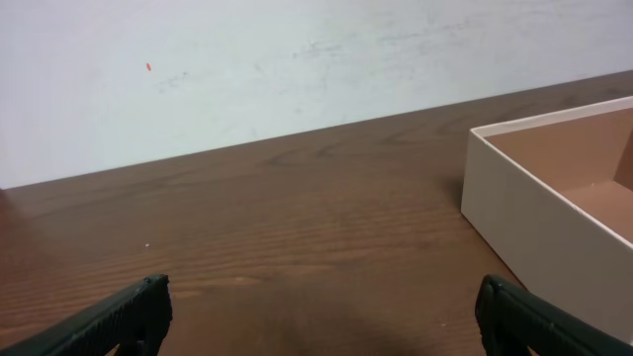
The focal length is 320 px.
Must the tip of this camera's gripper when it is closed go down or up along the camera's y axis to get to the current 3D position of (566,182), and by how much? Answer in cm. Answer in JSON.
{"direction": "up", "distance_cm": 3.0}

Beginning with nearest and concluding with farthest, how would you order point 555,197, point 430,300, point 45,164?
point 555,197
point 430,300
point 45,164

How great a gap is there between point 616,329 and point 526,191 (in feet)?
0.321

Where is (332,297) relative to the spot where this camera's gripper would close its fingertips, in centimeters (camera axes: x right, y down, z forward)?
(1.3, 7.3, 19.5)

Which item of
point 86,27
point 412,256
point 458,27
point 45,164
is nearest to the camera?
point 412,256

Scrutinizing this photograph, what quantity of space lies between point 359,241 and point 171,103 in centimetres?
41.1

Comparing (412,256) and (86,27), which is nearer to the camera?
(412,256)

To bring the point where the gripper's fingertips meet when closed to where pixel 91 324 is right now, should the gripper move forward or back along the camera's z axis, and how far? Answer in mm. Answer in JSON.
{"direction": "back", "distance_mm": 30}

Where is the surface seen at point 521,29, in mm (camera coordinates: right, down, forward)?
(355, -263, 558)

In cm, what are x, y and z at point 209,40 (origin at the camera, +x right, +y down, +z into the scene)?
(-17.5, -22.0, 50.7)

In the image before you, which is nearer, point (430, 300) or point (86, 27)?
point (430, 300)

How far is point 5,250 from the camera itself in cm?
42.9

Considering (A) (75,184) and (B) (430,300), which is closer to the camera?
(B) (430,300)

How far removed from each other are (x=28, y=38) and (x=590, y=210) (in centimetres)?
77.5

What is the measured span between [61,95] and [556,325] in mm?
681

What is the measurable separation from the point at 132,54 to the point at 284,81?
9.59 inches

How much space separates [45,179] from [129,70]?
0.924 ft

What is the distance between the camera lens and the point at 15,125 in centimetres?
54.0

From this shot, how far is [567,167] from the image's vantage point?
1.116 ft

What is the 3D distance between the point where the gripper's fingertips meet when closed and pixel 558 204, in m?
0.201

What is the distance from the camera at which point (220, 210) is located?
1.421 feet

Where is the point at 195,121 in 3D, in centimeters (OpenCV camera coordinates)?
(-22.1, -10.3, 57.1)

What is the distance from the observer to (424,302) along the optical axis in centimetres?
27.1

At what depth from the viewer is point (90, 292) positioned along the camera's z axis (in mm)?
338

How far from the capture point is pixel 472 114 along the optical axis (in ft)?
1.864

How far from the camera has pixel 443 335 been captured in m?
0.245

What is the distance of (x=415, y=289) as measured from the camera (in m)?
0.284
